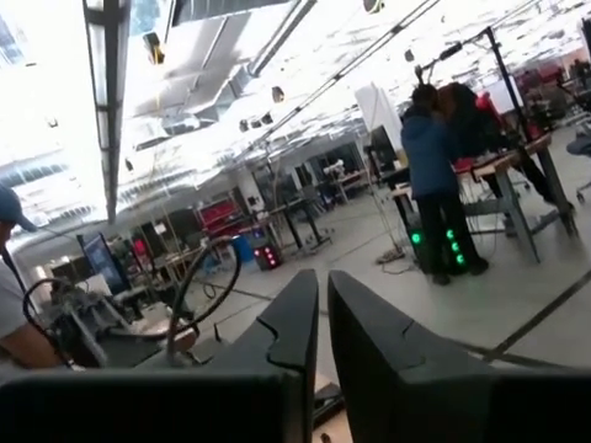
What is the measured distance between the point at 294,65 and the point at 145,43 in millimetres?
2272

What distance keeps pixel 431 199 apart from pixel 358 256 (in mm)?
2070

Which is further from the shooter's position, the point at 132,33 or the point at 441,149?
the point at 441,149

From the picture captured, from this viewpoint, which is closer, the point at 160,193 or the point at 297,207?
the point at 160,193

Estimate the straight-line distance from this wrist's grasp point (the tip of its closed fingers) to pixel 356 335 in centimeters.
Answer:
3.0

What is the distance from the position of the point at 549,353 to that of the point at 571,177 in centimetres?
313.8

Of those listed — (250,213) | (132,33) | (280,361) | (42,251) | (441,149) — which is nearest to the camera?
(280,361)

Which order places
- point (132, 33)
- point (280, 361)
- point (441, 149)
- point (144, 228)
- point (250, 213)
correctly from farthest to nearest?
1. point (250, 213)
2. point (144, 228)
3. point (441, 149)
4. point (132, 33)
5. point (280, 361)

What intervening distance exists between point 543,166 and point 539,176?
8.9 cm

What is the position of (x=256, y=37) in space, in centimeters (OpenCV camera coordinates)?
(-39.6, -187.3, 402.8)

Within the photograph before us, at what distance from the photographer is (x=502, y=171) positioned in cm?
307.2

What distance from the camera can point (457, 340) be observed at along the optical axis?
2514 mm

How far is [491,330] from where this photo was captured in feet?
8.105

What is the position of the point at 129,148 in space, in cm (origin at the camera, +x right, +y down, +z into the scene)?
(-214.5, -95.0, 511.3)

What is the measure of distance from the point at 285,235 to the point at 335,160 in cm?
135.0

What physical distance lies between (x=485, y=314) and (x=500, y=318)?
0.112m

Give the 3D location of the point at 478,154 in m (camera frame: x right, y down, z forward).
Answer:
(1.562, -0.575, 3.426)

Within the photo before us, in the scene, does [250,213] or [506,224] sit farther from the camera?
[250,213]

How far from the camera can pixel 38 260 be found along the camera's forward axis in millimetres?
4536

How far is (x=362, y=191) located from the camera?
6.079 m

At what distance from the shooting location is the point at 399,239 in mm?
5031

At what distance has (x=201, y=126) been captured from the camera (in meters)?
5.391

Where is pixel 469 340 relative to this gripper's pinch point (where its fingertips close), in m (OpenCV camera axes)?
(1.056, 0.709, 2.348)

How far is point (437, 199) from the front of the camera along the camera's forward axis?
330.8 cm

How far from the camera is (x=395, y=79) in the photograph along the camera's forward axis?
4.826 m

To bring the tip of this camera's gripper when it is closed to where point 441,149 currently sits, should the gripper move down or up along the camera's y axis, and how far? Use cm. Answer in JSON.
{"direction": "up", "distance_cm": 58.8}

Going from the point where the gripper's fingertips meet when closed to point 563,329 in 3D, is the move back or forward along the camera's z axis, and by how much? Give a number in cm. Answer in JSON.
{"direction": "forward", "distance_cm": 210.0}
